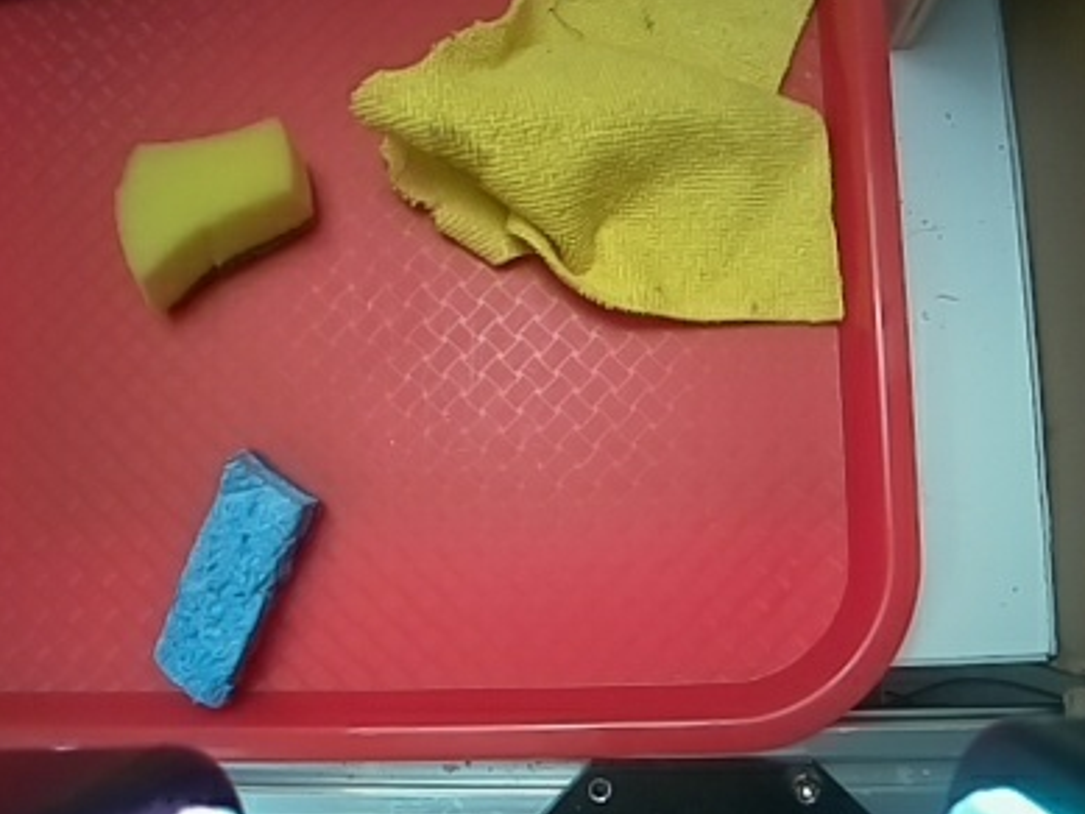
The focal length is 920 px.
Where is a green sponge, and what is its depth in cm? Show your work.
Position in the image: (213, 207)
Opposite edges: (120, 246), (296, 151)
Size in the image = sqrt((296 - 120)**2 + (246 - 151)**2) = 200 px
Actual size ~ 6.0 cm
Depth = focal length * actual size / size in the image = 920 * 6.0 / 200 = 27.6 cm
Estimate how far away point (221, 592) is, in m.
0.271
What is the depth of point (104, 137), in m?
0.301
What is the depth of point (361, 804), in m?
0.283
